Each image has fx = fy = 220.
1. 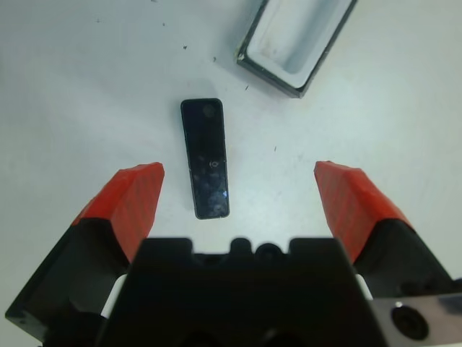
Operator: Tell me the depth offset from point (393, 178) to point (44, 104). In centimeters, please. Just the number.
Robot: -5.0
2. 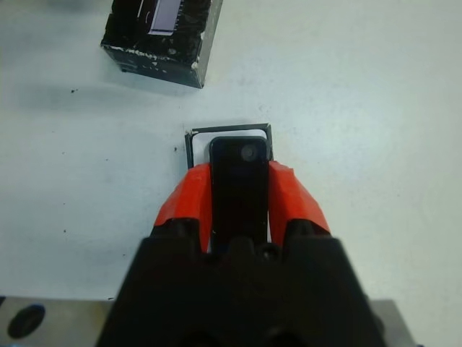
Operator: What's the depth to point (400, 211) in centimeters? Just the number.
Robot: 15.0
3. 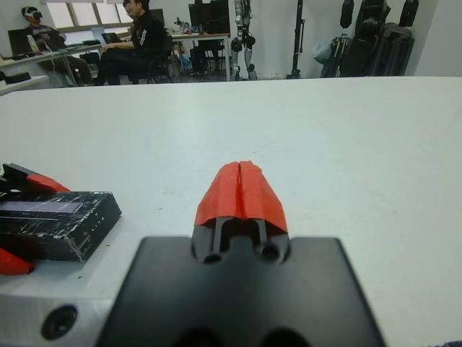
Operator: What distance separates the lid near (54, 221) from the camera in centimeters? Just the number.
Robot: 15.3
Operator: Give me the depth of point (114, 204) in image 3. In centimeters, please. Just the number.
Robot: 18.2
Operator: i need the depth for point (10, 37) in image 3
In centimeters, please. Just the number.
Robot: 197.0
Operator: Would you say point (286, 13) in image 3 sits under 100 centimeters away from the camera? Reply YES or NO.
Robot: NO
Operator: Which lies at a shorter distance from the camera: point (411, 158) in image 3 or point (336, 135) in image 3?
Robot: point (411, 158) in image 3
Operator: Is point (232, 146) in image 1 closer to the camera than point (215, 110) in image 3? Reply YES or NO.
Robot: YES
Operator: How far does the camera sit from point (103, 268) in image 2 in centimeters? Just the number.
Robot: 13.9
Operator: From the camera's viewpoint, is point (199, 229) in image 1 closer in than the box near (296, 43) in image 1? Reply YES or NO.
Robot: NO
